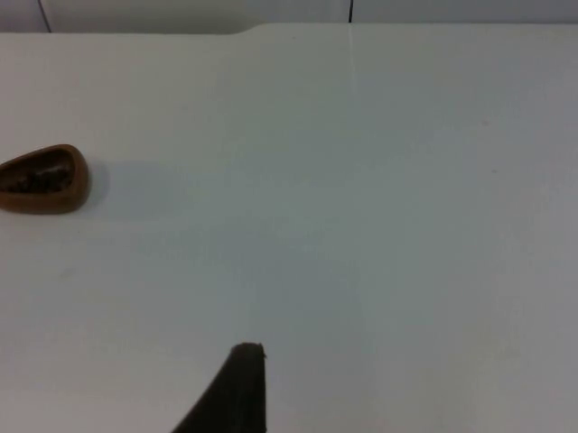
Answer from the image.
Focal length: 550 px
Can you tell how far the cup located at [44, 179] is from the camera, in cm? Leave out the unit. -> 53.4
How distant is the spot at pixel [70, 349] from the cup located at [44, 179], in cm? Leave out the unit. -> 19.2
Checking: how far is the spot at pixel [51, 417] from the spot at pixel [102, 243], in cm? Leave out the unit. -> 15.7
